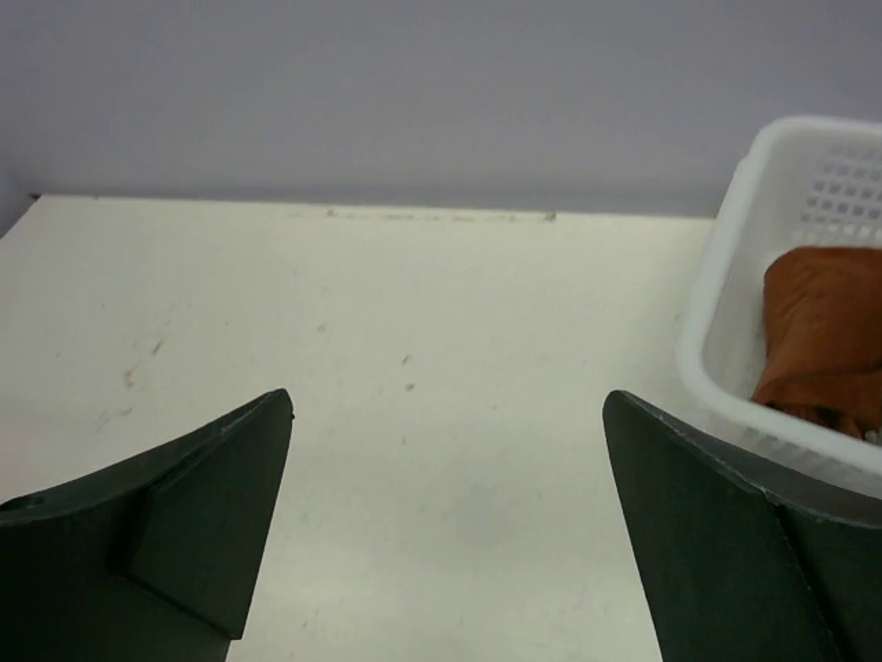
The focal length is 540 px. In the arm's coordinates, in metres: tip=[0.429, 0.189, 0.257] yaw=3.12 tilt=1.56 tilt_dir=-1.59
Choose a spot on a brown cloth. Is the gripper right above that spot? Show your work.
Brown cloth: pixel (822, 297)
Spot straight below the gripper: (517, 610)
Offset right in the picture ≈ 0.210 m
Offset up in the picture ≈ 0.154 m
Picture right, in the arm's axes = (cos(yaw), sin(yaw)) = (cos(3.12), sin(3.12)) = (-1.000, 0.022)
Picture up, in the arm's axes = (-sin(yaw), cos(yaw)) = (-0.022, -1.000)
Move = offset right × picture right + offset up × picture up = 0.210 × (-1.000, 0.022) + 0.154 × (-0.022, -1.000) = (-0.213, -0.149) m
Target = tip + move = (0.429, 0.189) + (-0.213, -0.149) = (0.216, 0.040) m
Distance to move = √((-0.213)² + (-0.149)²) = 0.260 m
Lined up (within 0.02 m)? 0.260 ≥ 0.02, so no
